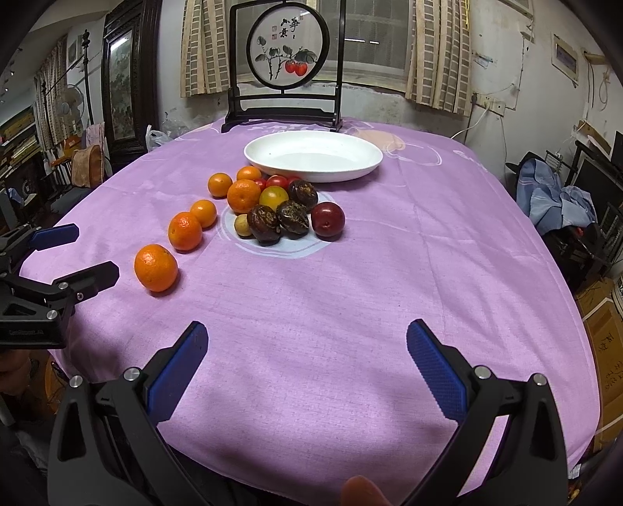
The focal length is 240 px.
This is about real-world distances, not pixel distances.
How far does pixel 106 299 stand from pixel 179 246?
103 millimetres

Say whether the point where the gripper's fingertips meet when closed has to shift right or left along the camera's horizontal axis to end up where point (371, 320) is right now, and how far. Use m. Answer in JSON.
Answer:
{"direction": "right", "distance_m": 0.050}

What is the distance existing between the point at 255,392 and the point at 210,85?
149.3cm

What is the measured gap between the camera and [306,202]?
0.965ft

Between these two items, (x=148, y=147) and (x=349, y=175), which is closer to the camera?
(x=349, y=175)

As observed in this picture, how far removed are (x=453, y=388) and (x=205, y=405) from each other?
5.58 inches

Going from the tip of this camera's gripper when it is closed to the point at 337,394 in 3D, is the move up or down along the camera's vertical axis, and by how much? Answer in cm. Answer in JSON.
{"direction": "down", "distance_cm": 5.5}

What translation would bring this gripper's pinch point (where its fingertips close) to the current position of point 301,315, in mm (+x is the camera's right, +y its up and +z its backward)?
(-6, -13, -59)

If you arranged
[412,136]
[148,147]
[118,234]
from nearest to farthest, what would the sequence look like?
[118,234] < [412,136] < [148,147]

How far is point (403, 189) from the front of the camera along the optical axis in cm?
36.2

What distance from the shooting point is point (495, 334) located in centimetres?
16.5

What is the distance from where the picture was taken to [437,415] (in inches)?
4.67

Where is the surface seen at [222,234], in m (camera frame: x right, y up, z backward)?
(-0.100, 0.023, -0.266)

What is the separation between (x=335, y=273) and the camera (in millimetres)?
226

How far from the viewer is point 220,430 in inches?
4.39

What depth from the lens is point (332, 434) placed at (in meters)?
0.115

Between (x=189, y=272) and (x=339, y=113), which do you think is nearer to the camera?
(x=189, y=272)

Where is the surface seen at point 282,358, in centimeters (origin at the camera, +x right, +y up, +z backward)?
(-1.8, -7.3, -15.7)

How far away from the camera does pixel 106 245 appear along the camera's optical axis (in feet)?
0.803

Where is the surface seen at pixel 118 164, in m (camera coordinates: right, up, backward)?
(-1.553, 0.733, -1.401)

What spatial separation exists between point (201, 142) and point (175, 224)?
423mm

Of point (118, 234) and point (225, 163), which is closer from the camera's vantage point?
point (118, 234)

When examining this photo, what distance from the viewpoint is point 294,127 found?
2.048ft

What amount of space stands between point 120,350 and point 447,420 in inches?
10.04

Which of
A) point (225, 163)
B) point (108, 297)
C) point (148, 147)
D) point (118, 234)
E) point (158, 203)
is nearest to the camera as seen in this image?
point (108, 297)

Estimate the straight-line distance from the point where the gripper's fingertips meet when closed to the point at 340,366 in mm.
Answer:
52

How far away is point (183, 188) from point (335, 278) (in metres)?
0.304
